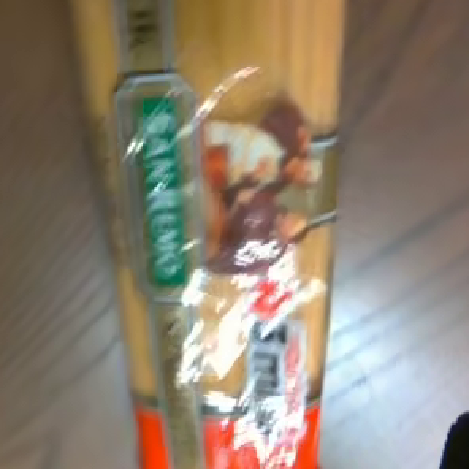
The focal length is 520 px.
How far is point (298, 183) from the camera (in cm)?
17.2
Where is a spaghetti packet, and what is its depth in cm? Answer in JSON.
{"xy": [211, 62], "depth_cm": 15.6}
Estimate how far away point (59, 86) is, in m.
0.19
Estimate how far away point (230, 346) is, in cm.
19.7
